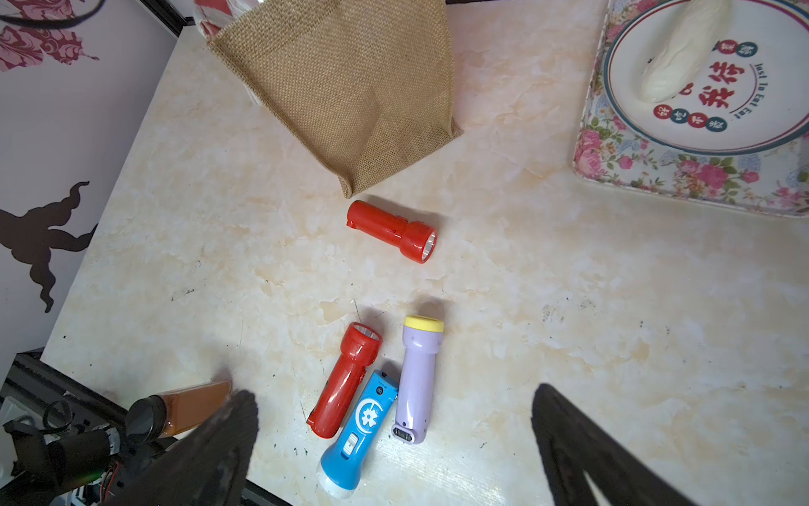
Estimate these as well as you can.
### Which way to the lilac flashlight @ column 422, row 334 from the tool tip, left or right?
right

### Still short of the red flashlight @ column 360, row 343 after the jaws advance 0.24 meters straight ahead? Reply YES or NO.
NO

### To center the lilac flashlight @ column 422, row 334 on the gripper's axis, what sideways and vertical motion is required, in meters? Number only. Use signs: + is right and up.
(0.029, -0.133)

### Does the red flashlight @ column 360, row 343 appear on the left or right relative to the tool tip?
left

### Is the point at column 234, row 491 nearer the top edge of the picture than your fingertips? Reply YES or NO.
NO

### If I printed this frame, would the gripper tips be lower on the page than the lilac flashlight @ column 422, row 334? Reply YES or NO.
YES

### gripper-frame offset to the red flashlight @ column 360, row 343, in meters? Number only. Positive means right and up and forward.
(-0.041, -0.153, 0.181)

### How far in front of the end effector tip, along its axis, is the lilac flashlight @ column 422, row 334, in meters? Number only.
0.173

